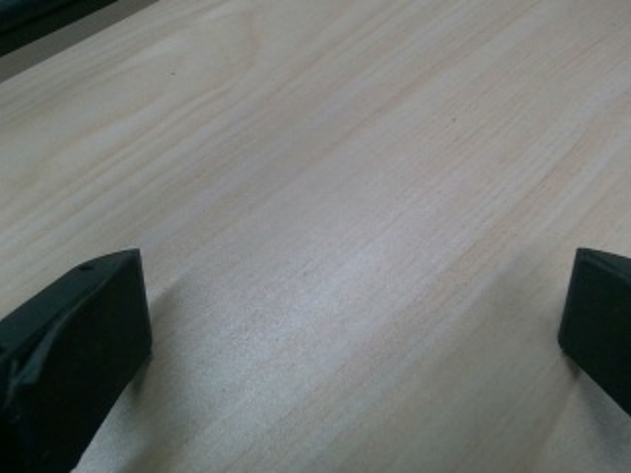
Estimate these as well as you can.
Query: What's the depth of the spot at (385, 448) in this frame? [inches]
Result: about 4 in
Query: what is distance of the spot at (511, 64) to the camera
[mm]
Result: about 178 mm
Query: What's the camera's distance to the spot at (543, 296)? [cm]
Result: about 13 cm
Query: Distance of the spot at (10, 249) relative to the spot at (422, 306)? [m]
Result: about 0.13 m
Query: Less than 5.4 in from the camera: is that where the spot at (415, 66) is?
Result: no
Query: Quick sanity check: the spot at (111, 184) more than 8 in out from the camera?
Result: no
